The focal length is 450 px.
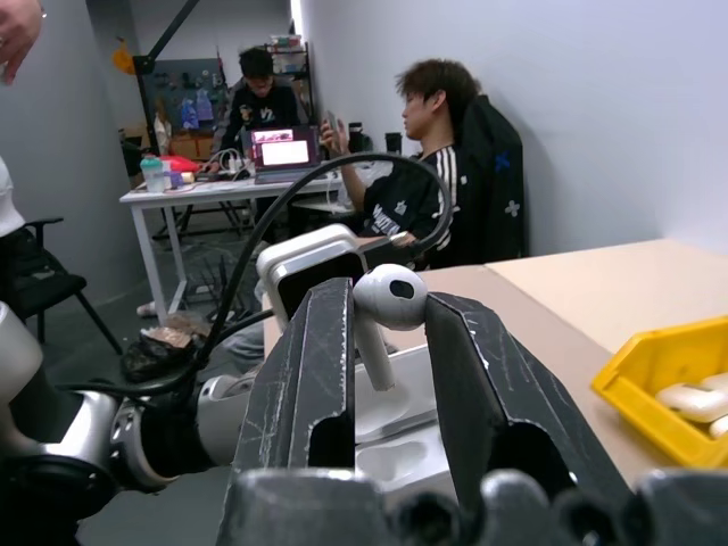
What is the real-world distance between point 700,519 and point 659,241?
3.248 feet

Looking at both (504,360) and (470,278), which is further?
(470,278)

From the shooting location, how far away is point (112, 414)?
1.010ft

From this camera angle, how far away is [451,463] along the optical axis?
3.21 inches

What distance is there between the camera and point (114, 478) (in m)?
0.295

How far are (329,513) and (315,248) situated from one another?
16.8cm

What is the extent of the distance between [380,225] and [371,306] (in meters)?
1.222

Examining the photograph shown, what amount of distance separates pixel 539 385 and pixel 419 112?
1266 mm

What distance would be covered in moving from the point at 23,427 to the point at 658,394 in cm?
51.4

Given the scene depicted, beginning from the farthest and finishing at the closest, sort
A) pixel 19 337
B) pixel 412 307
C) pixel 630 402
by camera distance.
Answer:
pixel 630 402 → pixel 19 337 → pixel 412 307

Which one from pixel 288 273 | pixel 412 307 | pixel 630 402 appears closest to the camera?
pixel 412 307

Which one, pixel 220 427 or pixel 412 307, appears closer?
pixel 412 307

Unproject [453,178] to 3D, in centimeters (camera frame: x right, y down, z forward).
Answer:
(25.6, -24.8, 119.9)

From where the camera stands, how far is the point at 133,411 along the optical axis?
1.002 feet

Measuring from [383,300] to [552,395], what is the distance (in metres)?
0.041

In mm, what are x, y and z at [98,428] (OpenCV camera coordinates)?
(-171, 104, 294)

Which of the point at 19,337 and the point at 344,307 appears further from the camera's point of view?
the point at 19,337

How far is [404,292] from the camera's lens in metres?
0.101

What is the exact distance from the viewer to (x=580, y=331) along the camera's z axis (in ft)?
1.875

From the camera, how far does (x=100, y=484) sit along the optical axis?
284mm

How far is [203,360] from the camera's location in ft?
0.943

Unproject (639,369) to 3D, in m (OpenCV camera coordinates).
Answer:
(0.264, 0.092, 0.415)

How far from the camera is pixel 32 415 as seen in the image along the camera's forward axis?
26.7 centimetres
